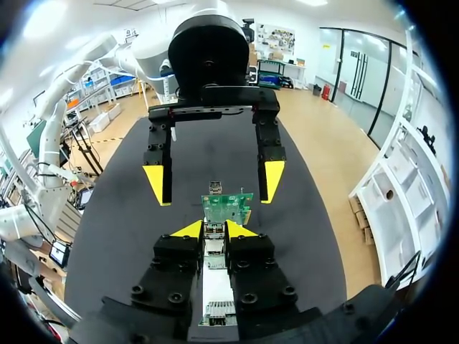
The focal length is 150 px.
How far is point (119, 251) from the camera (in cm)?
24.5
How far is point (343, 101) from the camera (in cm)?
269.0
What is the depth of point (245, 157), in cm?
44.5
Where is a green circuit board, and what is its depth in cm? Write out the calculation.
Location: (222, 208)
Edges: (204, 210), (250, 208)
Apparent size = sqrt((250 - 204)**2 + (210 - 208)**2) = 46 px
Real size ~ 6.5 cm
Depth = focal length * real size / apparent size = 150 * 6.5 / 46 = 21.2 cm
